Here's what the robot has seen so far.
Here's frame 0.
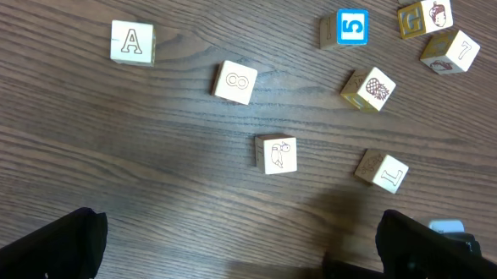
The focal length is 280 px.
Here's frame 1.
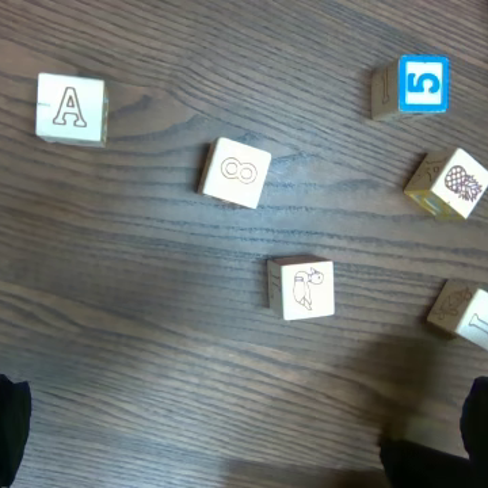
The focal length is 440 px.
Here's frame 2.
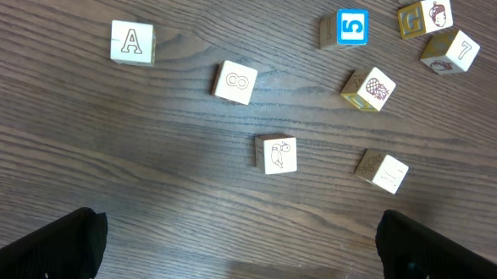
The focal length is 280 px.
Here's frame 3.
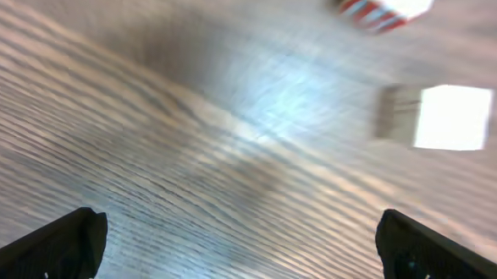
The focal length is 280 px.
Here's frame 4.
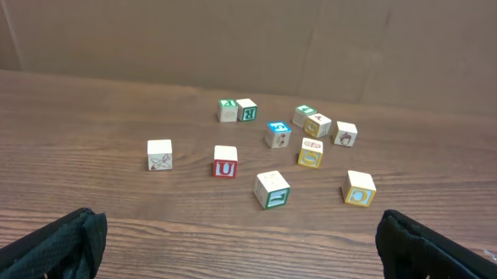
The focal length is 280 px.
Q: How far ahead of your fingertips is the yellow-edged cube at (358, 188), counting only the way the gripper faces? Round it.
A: 19 cm
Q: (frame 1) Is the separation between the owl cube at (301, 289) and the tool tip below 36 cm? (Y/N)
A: Y
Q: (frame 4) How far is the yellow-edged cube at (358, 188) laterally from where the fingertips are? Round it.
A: right by 15 cm
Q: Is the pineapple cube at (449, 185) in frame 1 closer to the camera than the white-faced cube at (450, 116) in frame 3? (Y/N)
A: N
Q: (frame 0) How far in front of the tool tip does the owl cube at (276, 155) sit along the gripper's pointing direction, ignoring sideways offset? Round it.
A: 13 cm
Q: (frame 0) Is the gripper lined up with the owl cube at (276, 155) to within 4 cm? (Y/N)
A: N
